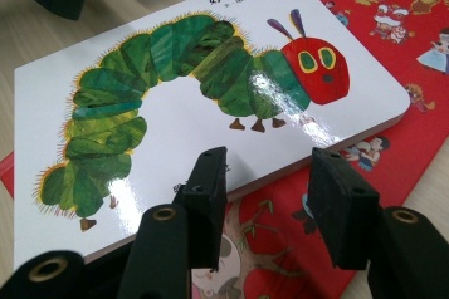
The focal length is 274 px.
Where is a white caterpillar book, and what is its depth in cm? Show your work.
Position in the image: (183, 116)
Endpoints: (15, 181), (350, 32)
Apparent size = sqrt((350 - 15)**2 + (181 - 32)**2) = 367 px
True size ~ 16.2 cm
Depth = focal length * true size / apparent size = 274 * 16.2 / 367 = 12.1 cm
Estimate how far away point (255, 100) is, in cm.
11.4
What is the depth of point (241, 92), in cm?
11.9
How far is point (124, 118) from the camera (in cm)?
12.1
